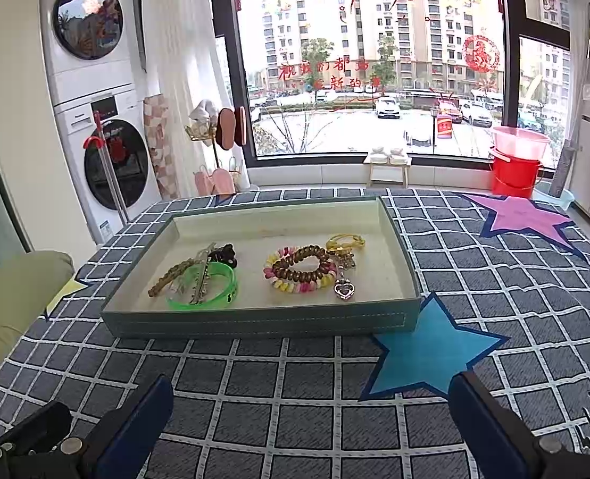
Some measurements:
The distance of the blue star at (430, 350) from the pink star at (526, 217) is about 32.7 centimeters.
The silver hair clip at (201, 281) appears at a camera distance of 32.9 centimeters.
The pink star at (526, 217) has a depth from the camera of 40.7 centimeters.
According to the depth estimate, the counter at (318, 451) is 17.1 centimeters from the camera.
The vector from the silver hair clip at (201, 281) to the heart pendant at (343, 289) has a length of 14.5 centimeters.
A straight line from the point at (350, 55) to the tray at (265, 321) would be 199.3 centimeters long.
